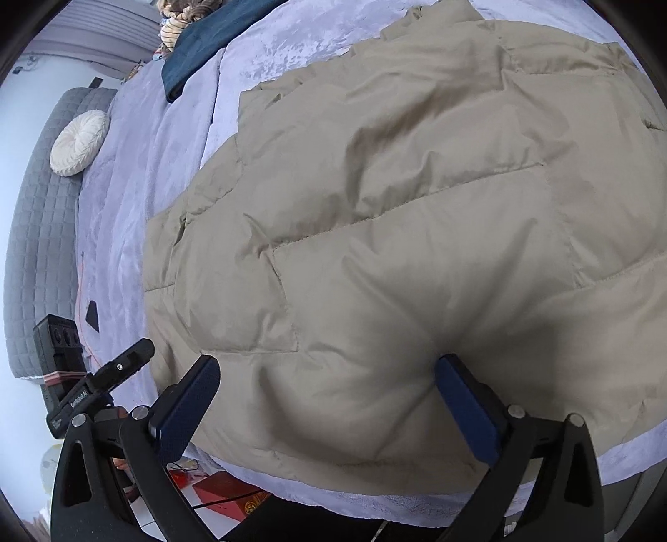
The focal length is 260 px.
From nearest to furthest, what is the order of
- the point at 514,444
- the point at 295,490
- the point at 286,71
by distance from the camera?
the point at 514,444 < the point at 295,490 < the point at 286,71

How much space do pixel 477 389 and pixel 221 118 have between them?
1.353 feet

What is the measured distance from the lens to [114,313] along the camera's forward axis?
0.437m

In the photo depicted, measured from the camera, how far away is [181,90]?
37.5 centimetres

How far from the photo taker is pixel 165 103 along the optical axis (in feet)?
1.309

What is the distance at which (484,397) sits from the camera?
0.069 meters

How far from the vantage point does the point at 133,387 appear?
15.30 inches

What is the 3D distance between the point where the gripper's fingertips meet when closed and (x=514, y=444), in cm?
9.8

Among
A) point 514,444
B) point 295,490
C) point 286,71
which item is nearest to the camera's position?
point 514,444

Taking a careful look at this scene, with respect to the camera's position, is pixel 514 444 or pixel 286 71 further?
pixel 286 71

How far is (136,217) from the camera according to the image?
15.30 inches

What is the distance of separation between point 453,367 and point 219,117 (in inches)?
16.17

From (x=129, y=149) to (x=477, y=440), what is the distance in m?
0.816

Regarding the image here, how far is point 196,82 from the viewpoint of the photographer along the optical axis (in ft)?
1.118

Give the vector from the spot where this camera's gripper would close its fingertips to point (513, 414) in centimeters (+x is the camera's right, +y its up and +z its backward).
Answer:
(5.8, -0.4, 7.1)

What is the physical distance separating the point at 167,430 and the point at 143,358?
0.589ft

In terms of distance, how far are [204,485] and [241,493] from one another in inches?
7.86

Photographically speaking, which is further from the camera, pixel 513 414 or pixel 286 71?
pixel 286 71

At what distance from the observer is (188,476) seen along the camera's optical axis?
3.033ft

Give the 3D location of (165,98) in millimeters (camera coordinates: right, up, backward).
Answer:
(-389, 454, -402)

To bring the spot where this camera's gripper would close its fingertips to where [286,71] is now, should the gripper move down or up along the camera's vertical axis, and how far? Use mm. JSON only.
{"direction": "up", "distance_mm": 300}

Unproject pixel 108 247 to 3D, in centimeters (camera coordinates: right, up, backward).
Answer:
(-55.2, 9.7, -47.3)

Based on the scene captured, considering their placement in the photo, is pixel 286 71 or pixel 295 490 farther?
pixel 286 71

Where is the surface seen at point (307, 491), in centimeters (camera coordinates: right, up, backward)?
(-1.7, -18.7, -18.0)

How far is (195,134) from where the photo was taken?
1.048 ft

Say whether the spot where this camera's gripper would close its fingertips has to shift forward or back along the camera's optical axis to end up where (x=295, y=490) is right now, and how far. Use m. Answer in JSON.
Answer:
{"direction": "forward", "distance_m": 0.056}

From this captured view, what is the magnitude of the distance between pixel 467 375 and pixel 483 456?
0.107 ft
